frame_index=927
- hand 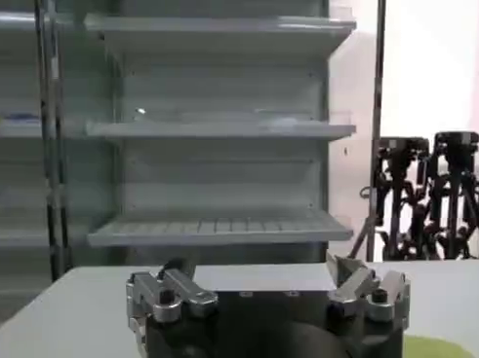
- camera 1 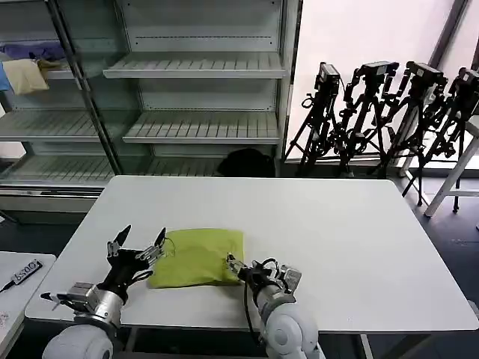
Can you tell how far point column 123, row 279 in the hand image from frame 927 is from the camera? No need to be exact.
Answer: around 0.6 metres
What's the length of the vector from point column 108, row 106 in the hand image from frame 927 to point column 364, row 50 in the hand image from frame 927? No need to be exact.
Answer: around 1.2 metres
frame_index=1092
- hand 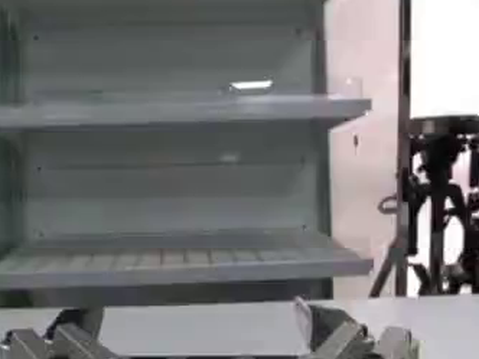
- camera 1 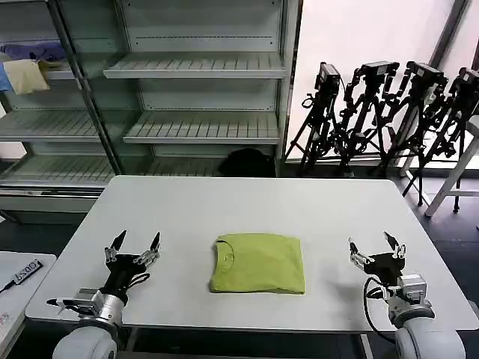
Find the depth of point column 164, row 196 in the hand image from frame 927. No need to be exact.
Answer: around 1.4 metres
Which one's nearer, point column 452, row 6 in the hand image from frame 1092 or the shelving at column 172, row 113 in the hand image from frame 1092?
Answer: the shelving at column 172, row 113 in the hand image from frame 1092
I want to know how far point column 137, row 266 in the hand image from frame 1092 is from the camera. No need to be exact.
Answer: around 1.1 metres
